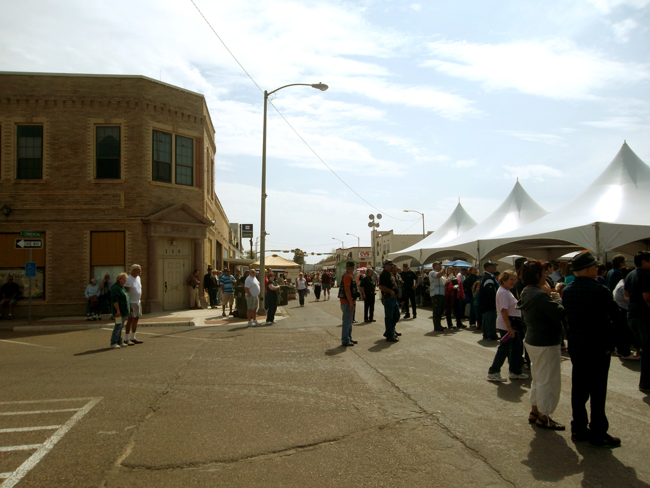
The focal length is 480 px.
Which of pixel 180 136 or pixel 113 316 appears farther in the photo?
pixel 180 136

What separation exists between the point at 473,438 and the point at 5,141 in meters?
19.1

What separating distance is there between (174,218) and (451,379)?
14173 mm

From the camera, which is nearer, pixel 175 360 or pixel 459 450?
pixel 459 450

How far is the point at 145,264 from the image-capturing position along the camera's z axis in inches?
703

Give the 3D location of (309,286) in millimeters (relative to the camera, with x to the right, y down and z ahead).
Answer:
(-1379, 3776, 42438)

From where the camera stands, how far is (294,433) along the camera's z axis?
4785mm

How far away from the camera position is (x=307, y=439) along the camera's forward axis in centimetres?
462

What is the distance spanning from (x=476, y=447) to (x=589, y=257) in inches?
83.6

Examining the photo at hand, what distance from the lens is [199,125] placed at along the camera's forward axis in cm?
2005

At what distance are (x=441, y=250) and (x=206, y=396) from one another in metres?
17.6

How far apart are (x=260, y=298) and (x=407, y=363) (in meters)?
11.2

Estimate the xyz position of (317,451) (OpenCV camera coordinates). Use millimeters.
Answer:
(-67, 1875, 4309)

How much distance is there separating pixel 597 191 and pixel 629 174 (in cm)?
114

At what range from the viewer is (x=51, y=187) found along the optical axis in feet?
57.3

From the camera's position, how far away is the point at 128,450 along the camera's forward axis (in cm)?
439

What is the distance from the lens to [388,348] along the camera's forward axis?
32.0 ft

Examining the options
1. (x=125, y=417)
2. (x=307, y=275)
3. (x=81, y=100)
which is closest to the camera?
(x=125, y=417)

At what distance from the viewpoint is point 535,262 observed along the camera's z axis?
205 inches

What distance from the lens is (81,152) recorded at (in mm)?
17703

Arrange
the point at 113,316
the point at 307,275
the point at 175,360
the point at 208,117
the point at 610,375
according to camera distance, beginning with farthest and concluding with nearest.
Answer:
the point at 307,275, the point at 208,117, the point at 113,316, the point at 175,360, the point at 610,375

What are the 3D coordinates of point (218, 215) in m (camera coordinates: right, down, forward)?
(-6.28, -1.69, 28.12)

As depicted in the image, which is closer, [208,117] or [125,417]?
[125,417]
